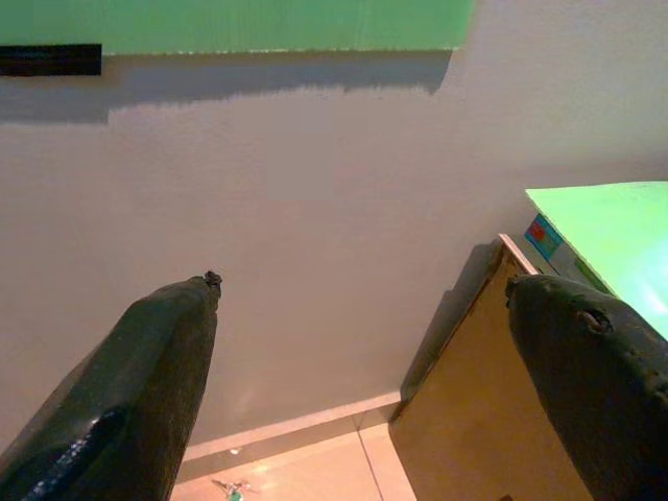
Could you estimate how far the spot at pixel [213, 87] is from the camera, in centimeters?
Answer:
about 27.0 cm
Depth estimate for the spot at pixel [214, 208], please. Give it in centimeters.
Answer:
about 34.1 cm
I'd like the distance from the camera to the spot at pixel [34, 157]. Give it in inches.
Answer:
about 10.4 in
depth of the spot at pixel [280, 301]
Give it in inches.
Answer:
about 18.2 in
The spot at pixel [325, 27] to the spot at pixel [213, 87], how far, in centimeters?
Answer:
about 8.0 cm
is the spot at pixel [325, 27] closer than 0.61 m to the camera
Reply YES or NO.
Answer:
YES
